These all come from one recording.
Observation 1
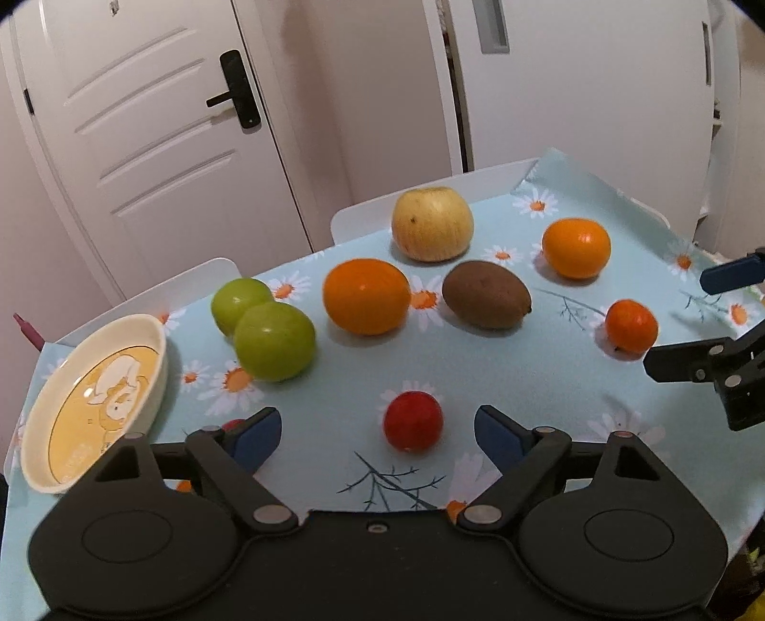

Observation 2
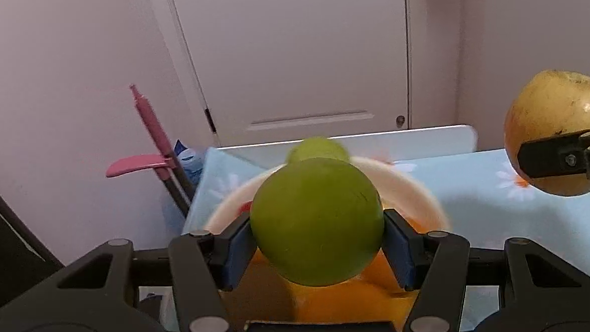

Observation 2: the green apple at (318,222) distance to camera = 11.9 cm
